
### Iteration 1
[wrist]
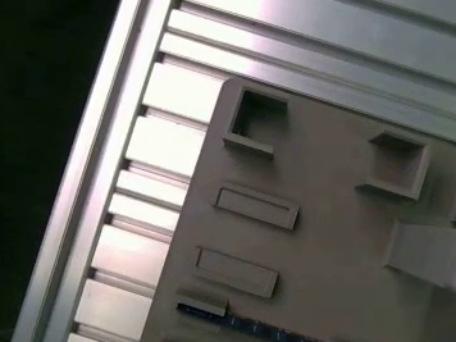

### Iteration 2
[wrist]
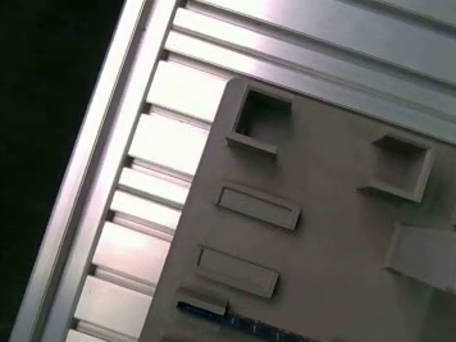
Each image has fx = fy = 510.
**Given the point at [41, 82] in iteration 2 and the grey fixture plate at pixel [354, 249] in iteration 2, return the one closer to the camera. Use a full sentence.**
In the depth comparison of the point at [41, 82] in iteration 2 and the grey fixture plate at pixel [354, 249] in iteration 2, the closer one is the grey fixture plate at pixel [354, 249] in iteration 2.


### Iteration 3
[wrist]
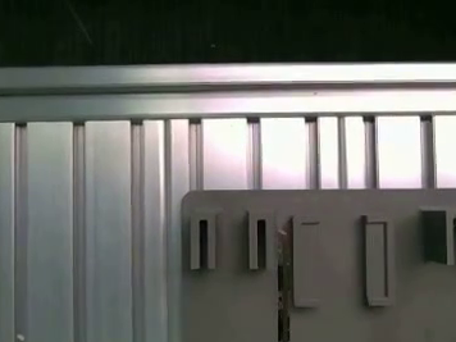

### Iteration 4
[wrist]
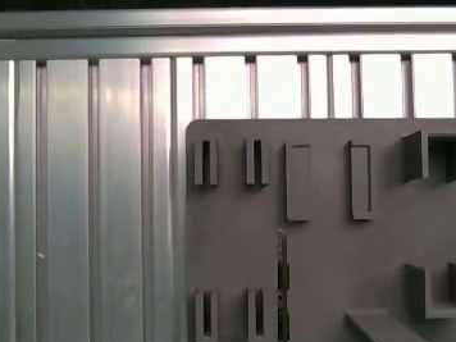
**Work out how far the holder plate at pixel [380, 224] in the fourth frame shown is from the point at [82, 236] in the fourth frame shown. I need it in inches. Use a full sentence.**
The Euclidean distance from the holder plate at pixel [380, 224] in the fourth frame shown to the point at [82, 236] in the fourth frame shown measures 8.7 in.

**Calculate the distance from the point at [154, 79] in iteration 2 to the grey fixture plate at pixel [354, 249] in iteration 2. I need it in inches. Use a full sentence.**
The direct distance between the point at [154, 79] in iteration 2 and the grey fixture plate at pixel [354, 249] in iteration 2 works out to 7.2 in.

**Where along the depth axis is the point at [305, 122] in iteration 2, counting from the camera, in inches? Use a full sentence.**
The camera is separated from the point at [305, 122] in iteration 2 by 13.7 in.

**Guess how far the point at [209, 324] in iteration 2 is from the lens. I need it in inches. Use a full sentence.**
The point at [209, 324] in iteration 2 appears at a camera distance of 13.2 in.

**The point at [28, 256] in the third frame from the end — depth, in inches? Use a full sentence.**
The point at [28, 256] in the third frame from the end is at a depth of 46.0 in.

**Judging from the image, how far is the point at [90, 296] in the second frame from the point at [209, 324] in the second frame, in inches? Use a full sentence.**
Going straight from the point at [90, 296] in the second frame to the point at [209, 324] in the second frame covers 3.4 in.

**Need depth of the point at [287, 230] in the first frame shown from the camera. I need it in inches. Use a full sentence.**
The z-distance from the camera to the point at [287, 230] in the first frame shown is 13.5 in.

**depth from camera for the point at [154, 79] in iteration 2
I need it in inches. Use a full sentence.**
From where the picture was taken, the point at [154, 79] in iteration 2 is about 14.3 in away.

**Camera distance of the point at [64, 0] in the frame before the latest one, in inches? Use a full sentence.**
The z-distance from the camera to the point at [64, 0] in the frame before the latest one is 45.5 in.

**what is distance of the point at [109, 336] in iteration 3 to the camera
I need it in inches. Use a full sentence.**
The scene depth at the point at [109, 336] in iteration 3 is 13.3 in.

